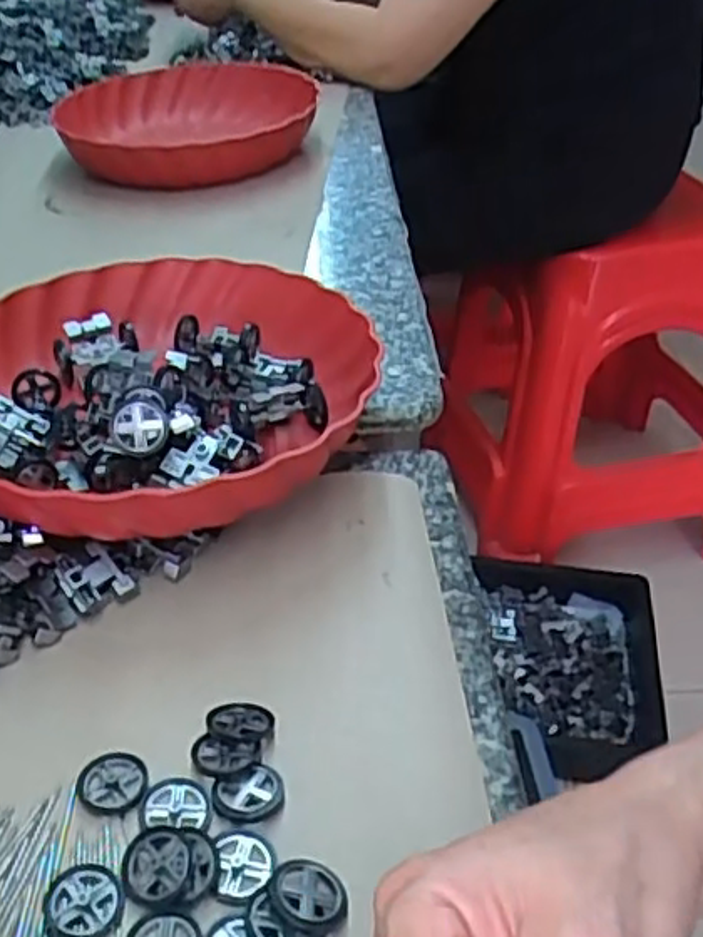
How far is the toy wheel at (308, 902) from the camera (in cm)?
33.1
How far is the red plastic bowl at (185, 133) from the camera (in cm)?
87.9
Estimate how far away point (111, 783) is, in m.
0.37
